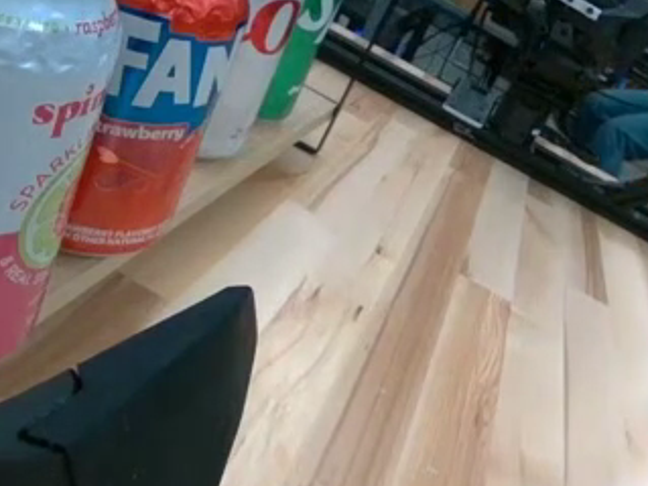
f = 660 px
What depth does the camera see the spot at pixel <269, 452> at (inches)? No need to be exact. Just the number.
12
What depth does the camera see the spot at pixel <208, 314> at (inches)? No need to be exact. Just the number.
4
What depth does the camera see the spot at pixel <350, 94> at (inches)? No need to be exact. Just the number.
29
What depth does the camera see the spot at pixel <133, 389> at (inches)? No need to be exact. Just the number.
3
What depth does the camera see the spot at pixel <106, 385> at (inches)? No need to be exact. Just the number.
3
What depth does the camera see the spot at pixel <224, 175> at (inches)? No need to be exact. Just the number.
15
